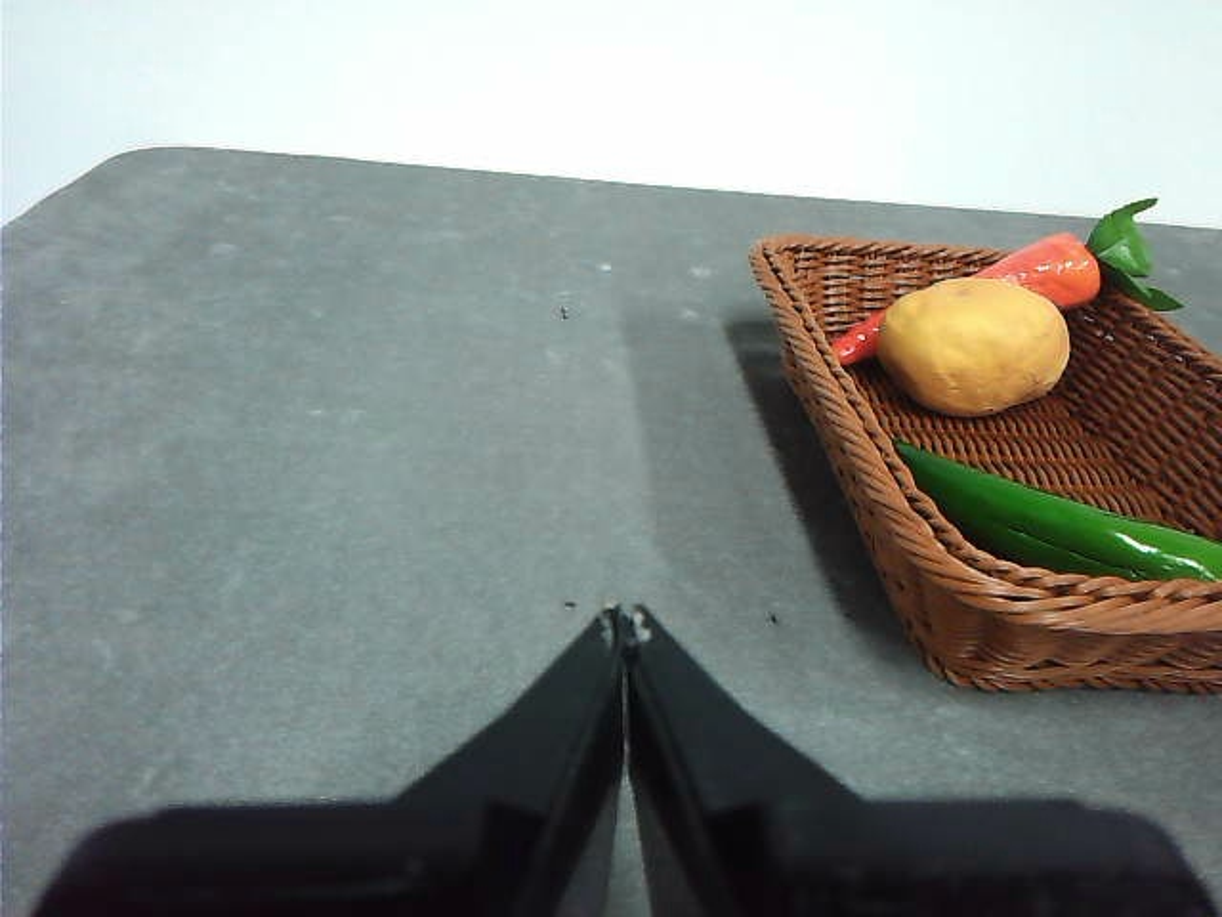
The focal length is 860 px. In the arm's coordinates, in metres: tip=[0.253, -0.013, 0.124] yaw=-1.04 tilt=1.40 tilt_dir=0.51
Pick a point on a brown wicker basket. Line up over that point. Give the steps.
Brown wicker basket: pixel (896, 547)
Going straight down, the gripper lands: below the picture
Gap right in the picture ≈ 0.090 m
Gap up in the picture ≈ 0.115 m
Picture right, in the arm's axes = (cos(yaw), sin(yaw)) = (cos(-1.04), sin(-1.04)) = (0.506, -0.862)
Picture up, in the arm's axes = (-sin(yaw), cos(yaw)) = (0.862, 0.506)
Move = gap right × picture right + gap up × picture up = 0.090 × (0.506, -0.862) + 0.115 × (0.862, 0.506) = (0.145, -0.019) m
Target = tip + move = (0.253, -0.013) + (0.145, -0.019) = (0.398, -0.032) m
Distance to move = √(0.145² + (-0.019)²) = 0.146 m
Lined up already (within 0.02 m)? 0.146 ≥ 0.02, so no
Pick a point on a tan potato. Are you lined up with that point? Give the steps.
Tan potato: pixel (974, 344)
Going straight down, the gripper lands: below the picture
Gap right in the picture ≈ 0.163 m
Gap up in the picture ≈ 0.262 m
Picture right, in the arm's axes = (cos(yaw), sin(yaw)) = (cos(-1.04), sin(-1.04)) = (0.506, -0.862)
Picture up, in the arm's axes = (-sin(yaw), cos(yaw)) = (0.862, 0.506)
Move = gap right × picture right + gap up × picture up = 0.163 × (0.506, -0.862) + 0.262 × (0.862, 0.506) = (0.308, -0.008) m
Target = tip + move = (0.253, -0.013) + (0.308, -0.008) = (0.561, -0.021) m
Distance to move = √(0.308² + (-0.008)²) = 0.308 m
Lined up (within 0.02 m)? 0.308 ≥ 0.02, so no
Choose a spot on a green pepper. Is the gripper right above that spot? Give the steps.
Green pepper: pixel (1070, 526)
Going straight down, the gripper lands: below the picture
Gap right in the picture ≈ 0.164 m
Gap up in the picture ≈ 0.152 m
Picture right, in the arm's axes = (cos(yaw), sin(yaw)) = (cos(-1.04), sin(-1.04)) = (0.506, -0.862)
Picture up, in the arm's axes = (-sin(yaw), cos(yaw)) = (0.862, 0.506)
Move = gap right × picture right + gap up × picture up = 0.164 × (0.506, -0.862) + 0.152 × (0.862, 0.506) = (0.214, -0.064) m
Target = tip + move = (0.253, -0.013) + (0.214, -0.064) = (0.467, -0.077) m
Distance to move = √(0.214² + (-0.064)²) = 0.223 m
Lined up (within 0.02 m)? 0.223 ≥ 0.02, so no
